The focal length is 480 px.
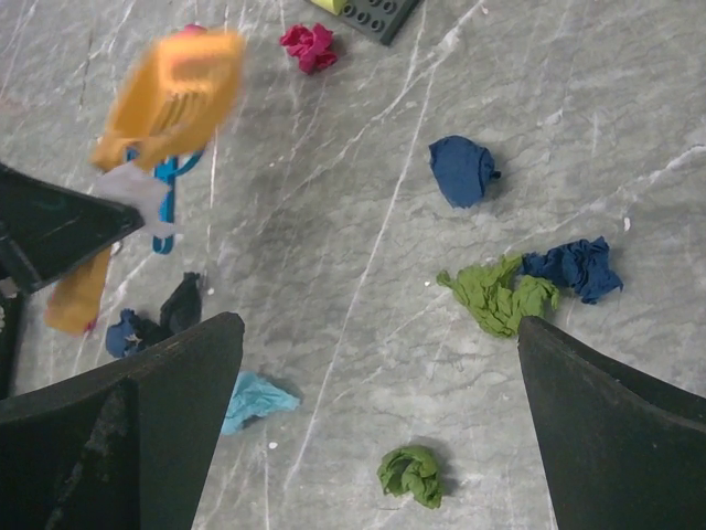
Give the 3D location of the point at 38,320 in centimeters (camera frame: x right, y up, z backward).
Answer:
(-34.5, -6.1, -55.6)

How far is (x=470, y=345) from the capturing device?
304 mm

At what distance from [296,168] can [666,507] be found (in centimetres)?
37.0

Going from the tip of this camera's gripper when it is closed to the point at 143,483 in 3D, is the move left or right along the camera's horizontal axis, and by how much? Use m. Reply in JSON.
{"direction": "left", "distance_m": 0.049}

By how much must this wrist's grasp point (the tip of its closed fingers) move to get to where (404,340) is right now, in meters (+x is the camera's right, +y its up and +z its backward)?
(0.028, -0.034, -0.179)

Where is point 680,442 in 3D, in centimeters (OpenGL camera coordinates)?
(4.4, -2.4, -6.0)

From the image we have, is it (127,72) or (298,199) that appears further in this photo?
(127,72)

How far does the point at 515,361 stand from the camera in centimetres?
28.8

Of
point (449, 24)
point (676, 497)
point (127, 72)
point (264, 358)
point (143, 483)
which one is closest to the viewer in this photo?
point (676, 497)

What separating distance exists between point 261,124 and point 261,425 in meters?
0.255

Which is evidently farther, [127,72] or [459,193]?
[127,72]

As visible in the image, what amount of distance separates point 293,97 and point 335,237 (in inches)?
5.40

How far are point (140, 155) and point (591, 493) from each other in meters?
0.312

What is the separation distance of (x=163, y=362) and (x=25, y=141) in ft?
2.205

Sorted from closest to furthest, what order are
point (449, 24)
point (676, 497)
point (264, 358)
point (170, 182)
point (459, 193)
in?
1. point (676, 497)
2. point (459, 193)
3. point (449, 24)
4. point (264, 358)
5. point (170, 182)

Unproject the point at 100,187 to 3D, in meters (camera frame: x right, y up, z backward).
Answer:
(-0.162, 0.051, -0.324)

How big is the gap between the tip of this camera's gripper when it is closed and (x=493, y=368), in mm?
172

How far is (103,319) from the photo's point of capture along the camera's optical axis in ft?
1.637

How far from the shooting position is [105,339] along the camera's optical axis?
491mm

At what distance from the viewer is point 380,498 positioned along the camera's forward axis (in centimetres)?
31.9

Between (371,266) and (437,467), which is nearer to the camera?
(437,467)

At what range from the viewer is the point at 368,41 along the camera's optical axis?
1.267ft

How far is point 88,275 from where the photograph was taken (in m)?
0.318

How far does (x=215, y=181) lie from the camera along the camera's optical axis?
0.450 meters

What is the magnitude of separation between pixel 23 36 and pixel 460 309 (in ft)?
2.389

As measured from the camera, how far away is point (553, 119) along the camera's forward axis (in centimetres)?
29.9

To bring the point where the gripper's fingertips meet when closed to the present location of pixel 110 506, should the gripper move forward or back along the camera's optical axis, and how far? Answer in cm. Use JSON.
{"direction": "back", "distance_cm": 6.2}
